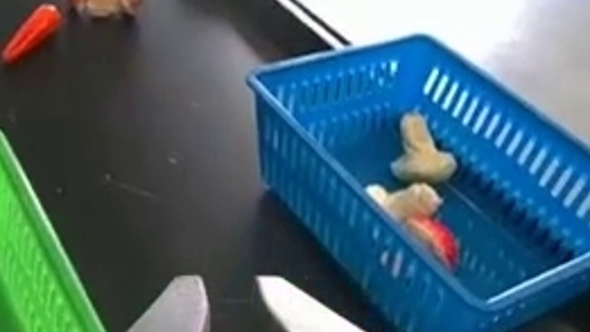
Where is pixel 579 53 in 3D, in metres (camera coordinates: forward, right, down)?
(2.478, 0.871, -0.352)

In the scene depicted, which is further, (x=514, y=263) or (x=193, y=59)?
(x=193, y=59)

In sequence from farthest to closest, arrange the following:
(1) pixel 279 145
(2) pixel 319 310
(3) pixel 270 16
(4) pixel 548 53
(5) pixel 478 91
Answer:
(4) pixel 548 53 → (3) pixel 270 16 → (5) pixel 478 91 → (1) pixel 279 145 → (2) pixel 319 310

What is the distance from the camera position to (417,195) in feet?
1.129

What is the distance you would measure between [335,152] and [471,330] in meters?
0.137

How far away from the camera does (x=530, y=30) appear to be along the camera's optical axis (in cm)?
255.9

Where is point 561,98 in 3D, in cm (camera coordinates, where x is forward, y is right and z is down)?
(223.2, 73.8, -19.0)

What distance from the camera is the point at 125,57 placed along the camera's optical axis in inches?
17.36

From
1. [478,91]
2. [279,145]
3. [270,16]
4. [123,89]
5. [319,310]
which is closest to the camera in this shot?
[319,310]

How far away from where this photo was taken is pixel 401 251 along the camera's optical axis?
0.936 ft

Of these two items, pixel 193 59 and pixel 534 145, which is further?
pixel 193 59

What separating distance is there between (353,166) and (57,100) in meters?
0.165

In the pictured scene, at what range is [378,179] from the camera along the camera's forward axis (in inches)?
15.11

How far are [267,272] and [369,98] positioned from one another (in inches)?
4.57

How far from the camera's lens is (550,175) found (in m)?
0.351

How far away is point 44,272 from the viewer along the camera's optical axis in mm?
246

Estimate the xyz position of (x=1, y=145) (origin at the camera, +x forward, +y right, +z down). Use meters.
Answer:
(0.272, -0.114, -0.008)

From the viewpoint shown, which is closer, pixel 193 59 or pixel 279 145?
pixel 279 145

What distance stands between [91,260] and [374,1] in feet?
7.664

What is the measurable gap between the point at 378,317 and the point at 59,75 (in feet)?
0.746

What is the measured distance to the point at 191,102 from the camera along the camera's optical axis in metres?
0.417

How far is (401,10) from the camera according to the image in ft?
8.304

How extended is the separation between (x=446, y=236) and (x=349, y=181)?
59 millimetres
